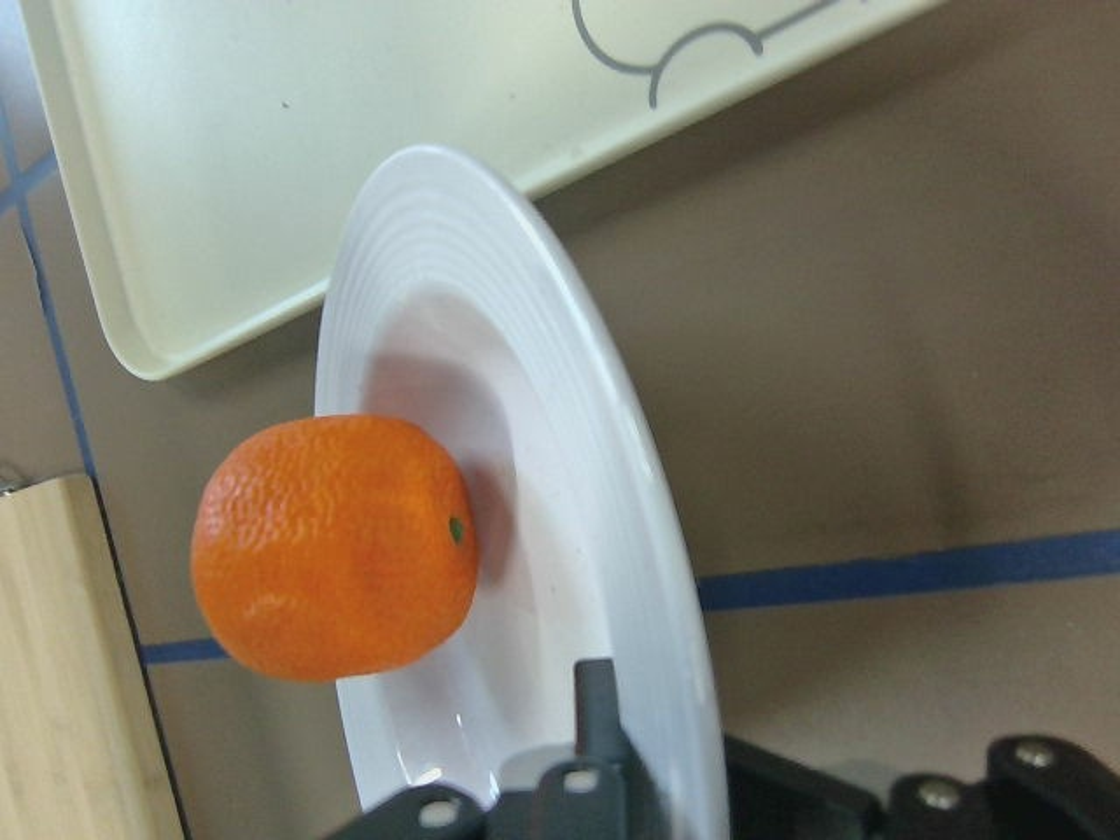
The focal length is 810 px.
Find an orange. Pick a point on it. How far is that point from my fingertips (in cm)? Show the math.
Where the fingertips would meet: pixel (623, 713), depth ≈ 16.0 cm
Orange: pixel (336, 552), depth ≈ 16.4 cm
Ahead = object depth − fingertip depth = 16.4 − 16.0 = 0.4 cm
Right of the fingertips ≈ -5.7 cm
Down from the fingertips ≈ -3.1 cm
Straight-line distance = √(ahead² + right² + down²) = √(0.4² + (-5.7)² + (-3.1)²) = 6.5 cm
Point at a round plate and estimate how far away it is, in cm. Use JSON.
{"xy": [464, 331], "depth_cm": 16.9}
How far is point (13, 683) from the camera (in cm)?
45.5
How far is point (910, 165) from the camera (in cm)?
18.7
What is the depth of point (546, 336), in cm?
13.0
